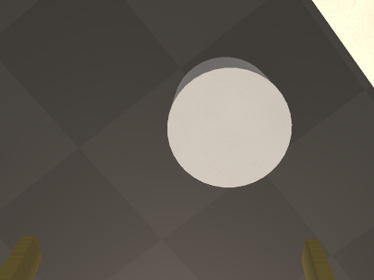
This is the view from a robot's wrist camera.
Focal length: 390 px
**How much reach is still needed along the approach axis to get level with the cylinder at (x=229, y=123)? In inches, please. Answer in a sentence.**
Moving straight along its axis, the tool tip reaches the level of the cylinder at (x=229, y=123) after 1.1 in.

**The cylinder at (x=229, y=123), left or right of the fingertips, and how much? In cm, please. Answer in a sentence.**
I need to move sideways to line up with the cylinder at (x=229, y=123), and the move is 1.8 cm to the right.

